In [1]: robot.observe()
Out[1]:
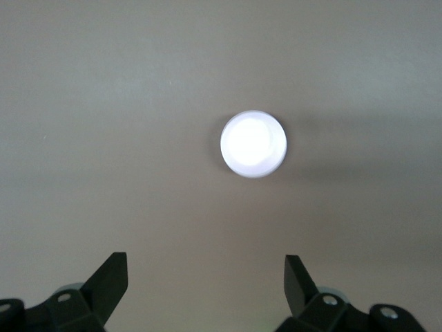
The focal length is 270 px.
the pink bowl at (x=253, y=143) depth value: 51.9 cm
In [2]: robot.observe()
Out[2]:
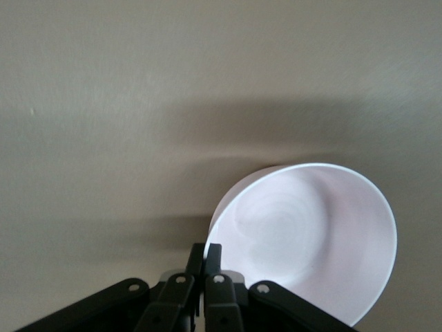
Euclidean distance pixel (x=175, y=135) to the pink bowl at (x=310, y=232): 12.0 cm
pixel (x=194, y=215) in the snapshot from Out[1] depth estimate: 56.6 cm
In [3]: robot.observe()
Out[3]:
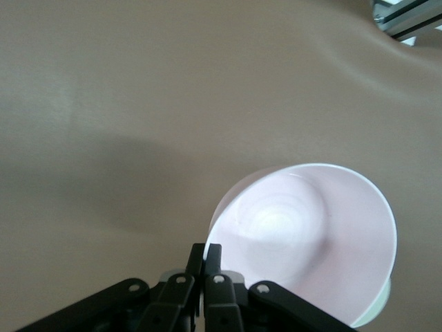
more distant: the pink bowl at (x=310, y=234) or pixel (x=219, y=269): the pink bowl at (x=310, y=234)
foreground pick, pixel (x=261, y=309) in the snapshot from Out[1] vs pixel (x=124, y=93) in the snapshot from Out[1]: pixel (x=124, y=93) in the snapshot from Out[1]
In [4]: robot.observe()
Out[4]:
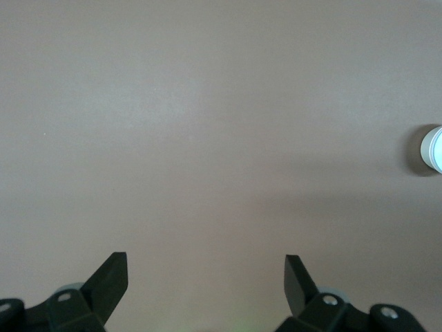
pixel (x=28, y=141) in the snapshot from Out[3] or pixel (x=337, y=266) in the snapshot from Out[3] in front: pixel (x=337, y=266) in the snapshot from Out[3]
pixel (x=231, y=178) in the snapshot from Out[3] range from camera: 37.5 cm
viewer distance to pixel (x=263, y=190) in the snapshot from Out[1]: 54.7 cm
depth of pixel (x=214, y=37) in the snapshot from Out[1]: 48.5 cm
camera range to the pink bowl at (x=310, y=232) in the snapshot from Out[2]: 19.6 cm
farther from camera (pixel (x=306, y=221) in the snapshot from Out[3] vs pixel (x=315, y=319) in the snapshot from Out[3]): pixel (x=306, y=221) in the snapshot from Out[3]
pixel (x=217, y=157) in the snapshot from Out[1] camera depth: 53.7 cm
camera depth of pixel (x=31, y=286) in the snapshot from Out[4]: 68.0 cm
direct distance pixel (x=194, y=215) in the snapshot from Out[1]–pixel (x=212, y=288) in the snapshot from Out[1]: 17.9 cm
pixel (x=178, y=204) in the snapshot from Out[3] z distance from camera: 36.5 cm
